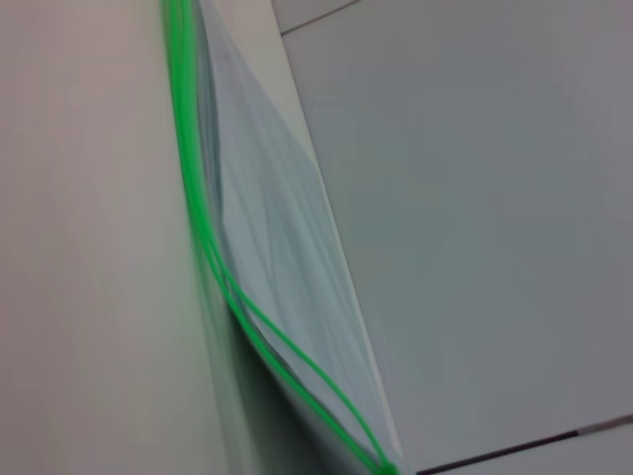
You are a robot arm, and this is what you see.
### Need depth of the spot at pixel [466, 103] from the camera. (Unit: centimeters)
49.1 centimeters

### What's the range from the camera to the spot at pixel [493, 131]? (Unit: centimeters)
48.1 centimeters

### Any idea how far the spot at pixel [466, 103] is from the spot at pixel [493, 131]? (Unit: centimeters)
3.2 centimeters

